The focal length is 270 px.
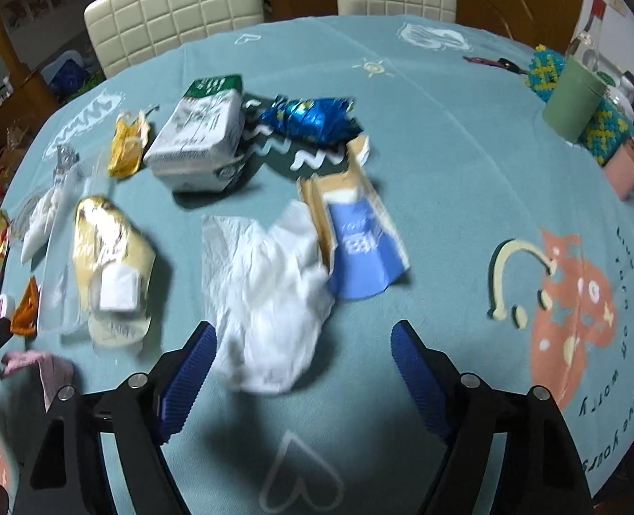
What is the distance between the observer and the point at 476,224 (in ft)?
0.531

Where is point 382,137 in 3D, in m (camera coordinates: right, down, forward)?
(0.053, -0.095, 0.200)

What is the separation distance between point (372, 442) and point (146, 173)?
24.9 cm

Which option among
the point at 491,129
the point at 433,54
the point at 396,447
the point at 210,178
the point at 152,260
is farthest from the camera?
the point at 433,54

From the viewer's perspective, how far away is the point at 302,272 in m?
0.126

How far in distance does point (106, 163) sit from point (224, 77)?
14.8cm

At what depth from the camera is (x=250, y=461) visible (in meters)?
0.104

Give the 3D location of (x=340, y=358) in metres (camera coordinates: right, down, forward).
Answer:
(0.012, 0.050, 0.128)

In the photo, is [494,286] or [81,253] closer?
[81,253]

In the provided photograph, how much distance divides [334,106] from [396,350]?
145 mm

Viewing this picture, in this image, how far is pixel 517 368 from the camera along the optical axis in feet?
0.388

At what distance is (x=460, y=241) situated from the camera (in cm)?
15.6

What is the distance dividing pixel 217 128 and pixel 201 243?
0.077m

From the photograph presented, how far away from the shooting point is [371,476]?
10.0 cm

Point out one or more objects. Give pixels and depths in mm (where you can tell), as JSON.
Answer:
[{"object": "blue foil wrapper", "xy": [309, 120], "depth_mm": 169}, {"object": "green cup", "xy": [571, 102]}, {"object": "cream pouch", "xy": [113, 253], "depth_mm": 122}, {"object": "milk carton", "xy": [202, 137], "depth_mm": 153}, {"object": "torn blue paper cup", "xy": [357, 239], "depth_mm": 154}, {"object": "crumpled white tissue", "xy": [269, 293], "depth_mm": 127}]

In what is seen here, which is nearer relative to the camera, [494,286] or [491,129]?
[494,286]

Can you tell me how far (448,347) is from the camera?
0.128m

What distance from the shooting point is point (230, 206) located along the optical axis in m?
0.171
